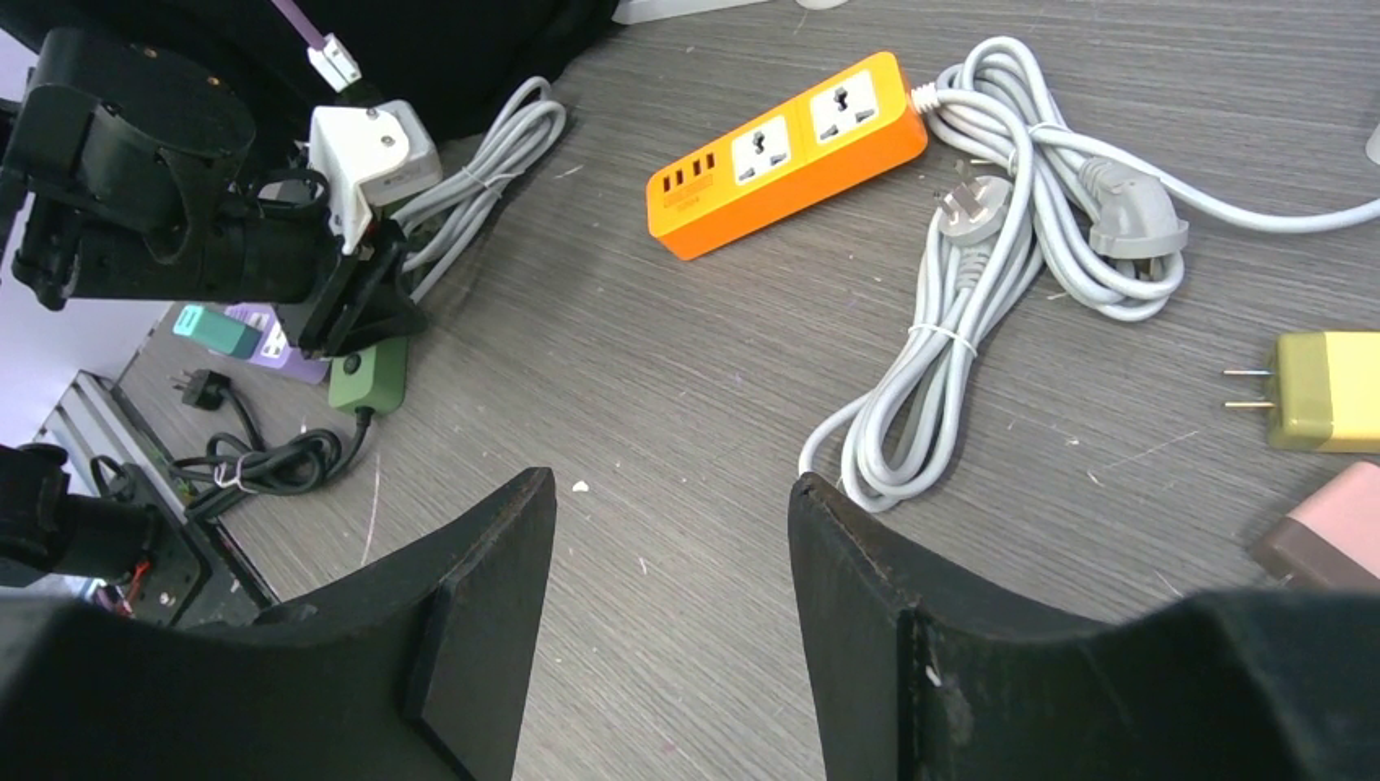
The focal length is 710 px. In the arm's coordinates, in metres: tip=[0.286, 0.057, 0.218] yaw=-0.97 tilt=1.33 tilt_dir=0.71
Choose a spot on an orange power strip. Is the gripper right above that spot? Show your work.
Orange power strip: at (840, 134)
Where the gripper would land: (863, 610)
Error right in the picture ≈ 0.026 m (measured in the arm's xy plane; from this camera angle, the point appears left of the landing spot)
Error up in the picture ≈ 0.225 m
Picture right, in the arm's axes = (cos(yaw), sin(yaw)) = (cos(-0.97), sin(-0.97)) = (0.565, -0.825)
Picture up, in the arm's axes = (-sin(yaw), cos(yaw)) = (0.825, 0.565)
Move = error right × picture right + error up × picture up = 0.026 × (0.565, -0.825) + 0.225 × (0.825, 0.565) = (0.200, 0.106) m
New position = tip + move = (0.286, 0.057) + (0.200, 0.106) = (0.486, 0.163) m
Length of the move = √(0.200² + 0.106²) = 0.226 m
Lined up (within 0.02 m)? 0.226 ≥ 0.02, so no
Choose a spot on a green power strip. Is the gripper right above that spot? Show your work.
Green power strip: at (371, 370)
Where the gripper would land: (863, 610)
Error right in the picture ≈ -0.319 m
Error up in the picture ≈ 0.181 m
Picture right, in the arm's axes = (cos(yaw), sin(yaw)) = (cos(-0.97), sin(-0.97)) = (0.565, -0.825)
Picture up, in the arm's axes = (-sin(yaw), cos(yaw)) = (0.825, 0.565)
Move = error right × picture right + error up × picture up = -0.319 × (0.565, -0.825) + 0.181 × (0.825, 0.565) = (-0.031, 0.365) m
New position = tip + move = (0.286, 0.057) + (-0.031, 0.365) = (0.255, 0.422) m
Length of the move = √((-0.031)² + 0.365²) = 0.366 m
Lined up (within 0.02 m)? 0.366 ≥ 0.02, so no
